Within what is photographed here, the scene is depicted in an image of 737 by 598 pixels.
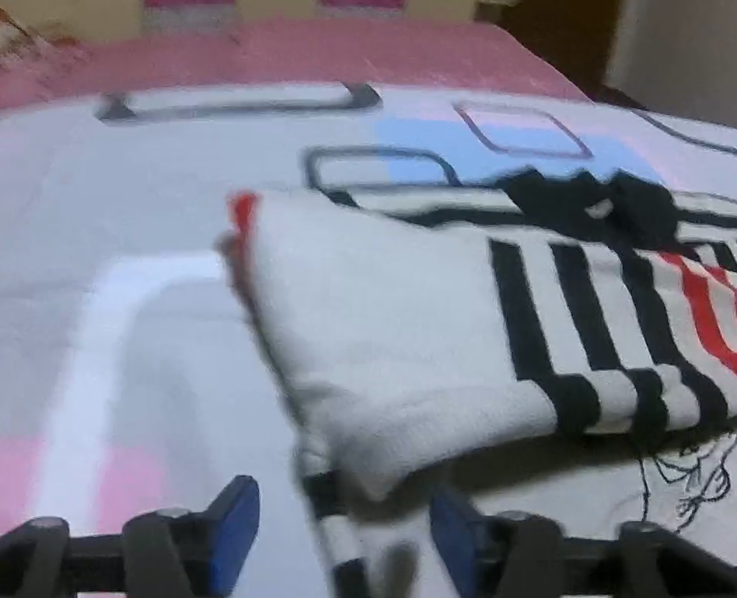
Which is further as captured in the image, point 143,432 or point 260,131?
point 260,131

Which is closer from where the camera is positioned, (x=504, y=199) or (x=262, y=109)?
(x=504, y=199)

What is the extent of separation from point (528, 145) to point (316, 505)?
388 millimetres

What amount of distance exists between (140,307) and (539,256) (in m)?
0.213

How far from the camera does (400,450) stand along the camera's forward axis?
174 millimetres

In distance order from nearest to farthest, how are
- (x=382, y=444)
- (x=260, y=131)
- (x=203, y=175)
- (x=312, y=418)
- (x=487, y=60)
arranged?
(x=382, y=444) → (x=312, y=418) → (x=203, y=175) → (x=260, y=131) → (x=487, y=60)

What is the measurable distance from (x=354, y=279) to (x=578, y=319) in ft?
0.368

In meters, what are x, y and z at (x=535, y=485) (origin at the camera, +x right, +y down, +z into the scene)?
(0.063, 0.069, 0.204)

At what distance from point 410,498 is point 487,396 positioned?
45 millimetres

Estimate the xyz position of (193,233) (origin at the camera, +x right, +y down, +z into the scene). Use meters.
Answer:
(-0.098, -0.038, 0.313)

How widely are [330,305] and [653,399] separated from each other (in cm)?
14.6

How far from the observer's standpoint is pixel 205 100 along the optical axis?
50.3 cm

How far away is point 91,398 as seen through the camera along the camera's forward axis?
21.0 centimetres

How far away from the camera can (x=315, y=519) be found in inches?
7.25

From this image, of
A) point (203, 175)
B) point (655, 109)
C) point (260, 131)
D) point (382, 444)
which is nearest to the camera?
point (382, 444)

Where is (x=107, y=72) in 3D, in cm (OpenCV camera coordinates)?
(-75.6, -68.6, 149.6)

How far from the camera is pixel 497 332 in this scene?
0.261m

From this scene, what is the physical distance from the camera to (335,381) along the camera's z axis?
0.219 meters

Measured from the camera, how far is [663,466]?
0.217 meters

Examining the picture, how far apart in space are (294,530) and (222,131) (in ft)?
1.146

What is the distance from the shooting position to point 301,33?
1.748m

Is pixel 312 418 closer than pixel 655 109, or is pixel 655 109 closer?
pixel 312 418

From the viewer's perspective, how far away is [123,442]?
19.6cm
